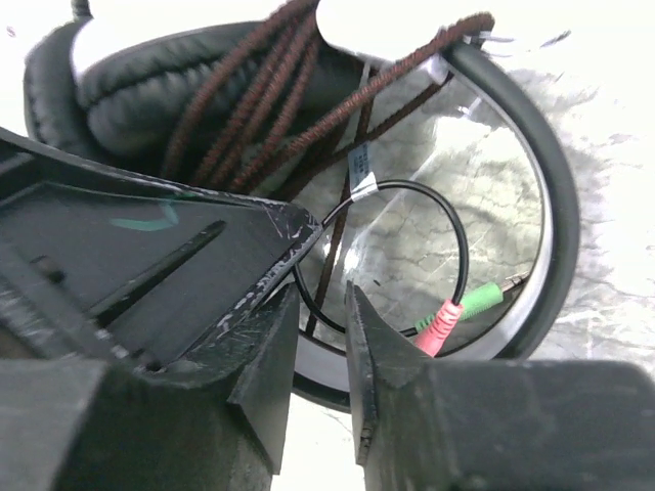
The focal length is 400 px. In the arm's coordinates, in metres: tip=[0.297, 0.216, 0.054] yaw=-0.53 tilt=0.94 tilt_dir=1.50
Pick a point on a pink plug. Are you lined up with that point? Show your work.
Pink plug: at (431, 340)
Where the gripper would land if lowered straight down: (320, 293)
Gap right in the image: about 0.039 m
Gap up in the image: about -0.014 m
Image right, in the arm's axes = (cos(yaw), sin(yaw)) = (cos(-0.53), sin(-0.53)) = (0.863, -0.506)
Image up, in the arm's axes = (-sin(yaw), cos(yaw)) = (0.506, 0.863)
Move = gap right * image right + gap up * image up = 0.039 * (0.863, -0.506) + (-0.014) * (0.506, 0.863) = (0.027, -0.032) m
Target = tip + move = (0.297, 0.216) + (0.027, -0.032) = (0.324, 0.184) m
Length of the move = sqrt(0.027^2 + (-0.032)^2) = 0.042 m
Lined up (within 0.02 m)? 0.042 >= 0.02, so no
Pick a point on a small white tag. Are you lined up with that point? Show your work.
Small white tag: at (362, 178)
Where the gripper would land if lowered straight down: (320, 293)
Gap right in the image: about 0.002 m
Gap up in the image: about 0.044 m
Image right, in the arm's axes = (cos(yaw), sin(yaw)) = (cos(-0.53), sin(-0.53)) = (0.863, -0.506)
Image up, in the arm's axes = (-sin(yaw), cos(yaw)) = (0.506, 0.863)
Move = gap right * image right + gap up * image up = 0.002 * (0.863, -0.506) + 0.044 * (0.506, 0.863) = (0.024, 0.037) m
Target = tip + move = (0.297, 0.216) + (0.024, 0.037) = (0.321, 0.253) m
Length of the move = sqrt(0.024^2 + 0.037^2) = 0.044 m
Lined up (within 0.02 m)? 0.044 >= 0.02, so no
